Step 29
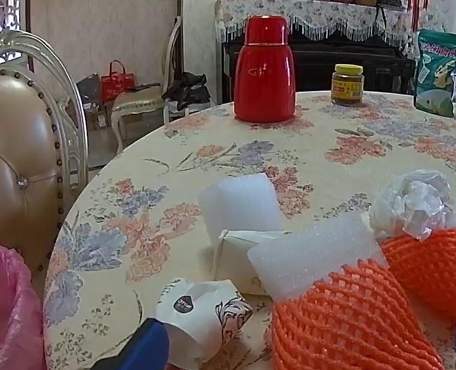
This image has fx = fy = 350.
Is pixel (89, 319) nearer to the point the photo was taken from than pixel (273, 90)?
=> yes
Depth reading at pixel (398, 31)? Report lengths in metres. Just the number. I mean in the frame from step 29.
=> 2.47
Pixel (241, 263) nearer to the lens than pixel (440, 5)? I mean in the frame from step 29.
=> yes
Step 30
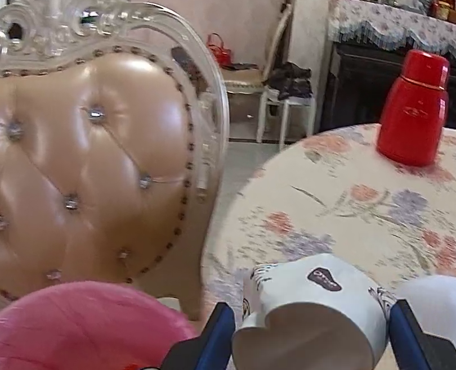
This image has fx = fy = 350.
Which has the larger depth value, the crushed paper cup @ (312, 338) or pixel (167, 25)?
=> pixel (167, 25)
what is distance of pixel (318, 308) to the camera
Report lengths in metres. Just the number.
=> 0.09
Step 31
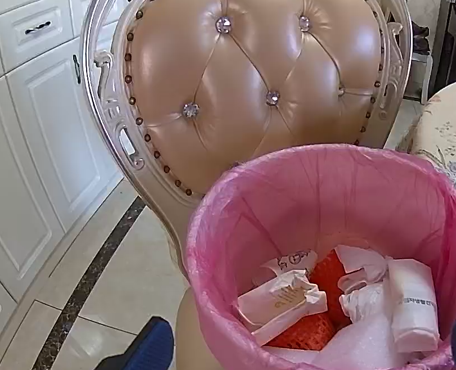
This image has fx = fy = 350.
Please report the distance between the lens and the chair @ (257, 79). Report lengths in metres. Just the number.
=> 0.49
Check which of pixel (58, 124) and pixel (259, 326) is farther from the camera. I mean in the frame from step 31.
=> pixel (58, 124)
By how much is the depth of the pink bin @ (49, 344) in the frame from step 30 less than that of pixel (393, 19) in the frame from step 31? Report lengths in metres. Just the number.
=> 0.21
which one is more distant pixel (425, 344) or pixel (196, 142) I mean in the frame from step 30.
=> pixel (196, 142)
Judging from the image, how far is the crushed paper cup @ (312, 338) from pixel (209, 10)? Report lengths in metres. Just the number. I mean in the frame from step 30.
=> 4.11
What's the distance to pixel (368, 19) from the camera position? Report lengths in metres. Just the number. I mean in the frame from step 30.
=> 2.08
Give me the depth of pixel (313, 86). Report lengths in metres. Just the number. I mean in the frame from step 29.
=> 2.47
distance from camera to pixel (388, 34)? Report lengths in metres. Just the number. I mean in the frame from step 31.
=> 0.52
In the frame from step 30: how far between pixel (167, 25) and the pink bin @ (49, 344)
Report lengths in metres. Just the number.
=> 0.46
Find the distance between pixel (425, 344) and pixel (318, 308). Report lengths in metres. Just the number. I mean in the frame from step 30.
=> 0.03
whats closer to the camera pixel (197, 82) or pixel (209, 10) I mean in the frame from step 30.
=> pixel (197, 82)
